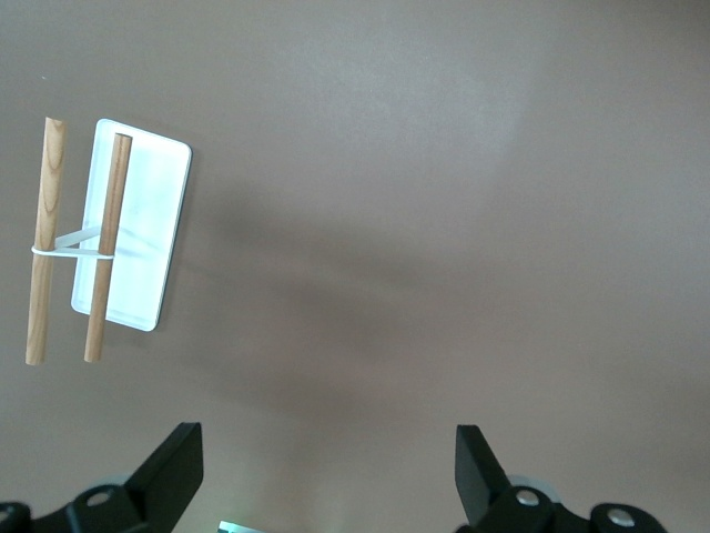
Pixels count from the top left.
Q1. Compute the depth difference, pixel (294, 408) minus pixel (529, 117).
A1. Along the optical axis, pixel (294, 408) is offset behind pixel (529, 117) by 10.1 cm.

